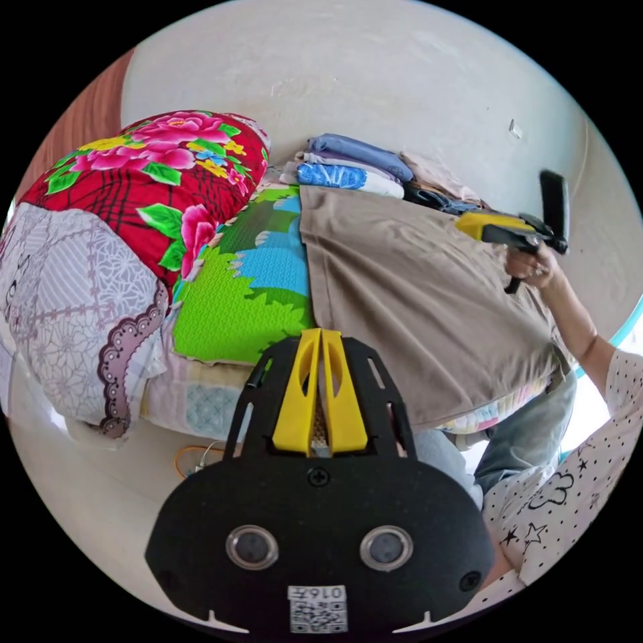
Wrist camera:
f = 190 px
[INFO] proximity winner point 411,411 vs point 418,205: Point 411,411.
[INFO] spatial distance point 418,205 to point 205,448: 128.7 centimeters.
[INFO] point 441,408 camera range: 20.0 centimeters.
